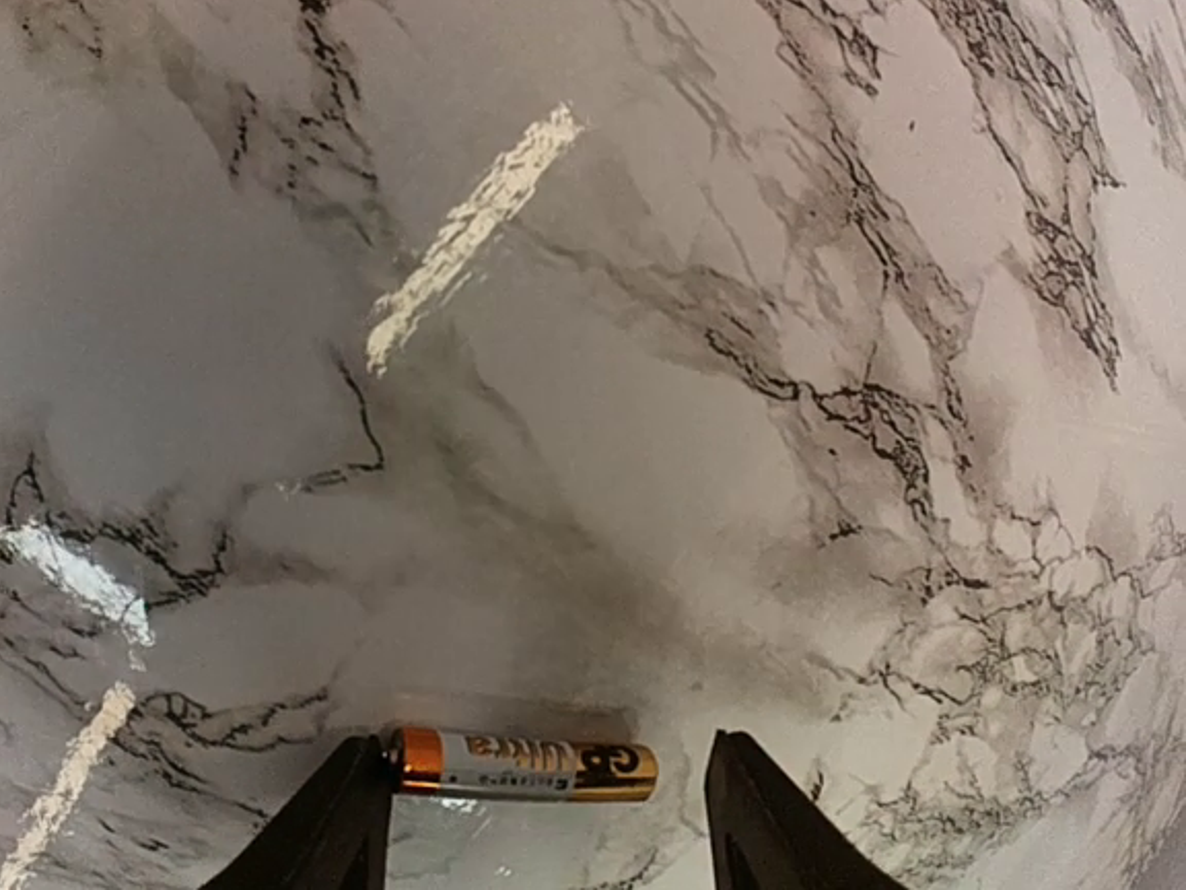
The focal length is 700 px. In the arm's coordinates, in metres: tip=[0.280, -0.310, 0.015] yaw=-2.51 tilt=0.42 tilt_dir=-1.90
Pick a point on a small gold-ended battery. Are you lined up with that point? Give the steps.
Small gold-ended battery: at (447, 765)
Spot straight below the gripper: (537, 754)
Offset right in the picture: about -0.014 m
Offset up in the picture: about 0.001 m
Picture right, in the arm's axes = (cos(yaw), sin(yaw)) = (cos(-2.51), sin(-2.51)) = (-0.807, -0.590)
Picture up, in the arm's axes = (-sin(yaw), cos(yaw)) = (0.590, -0.807)
Move = offset right * picture right + offset up * picture up = -0.014 * (-0.807, -0.590) + 0.001 * (0.590, -0.807) = (0.012, 0.007) m
Goal = tip + move = (0.280, -0.310) + (0.012, 0.007) = (0.292, -0.303) m
Length of the move = sqrt(0.012^2 + 0.007^2) = 0.014 m
Lined up (within 0.02 m)? 0.014 < 0.02, so yes
